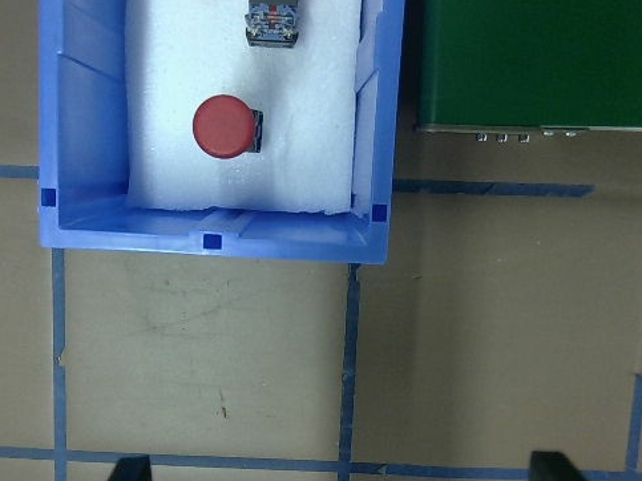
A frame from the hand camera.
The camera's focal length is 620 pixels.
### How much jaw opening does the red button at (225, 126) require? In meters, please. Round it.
0.04 m

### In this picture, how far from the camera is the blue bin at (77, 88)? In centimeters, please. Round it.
37 cm

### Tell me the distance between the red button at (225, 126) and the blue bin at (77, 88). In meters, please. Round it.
0.09 m

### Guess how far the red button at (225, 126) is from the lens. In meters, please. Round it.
0.37 m

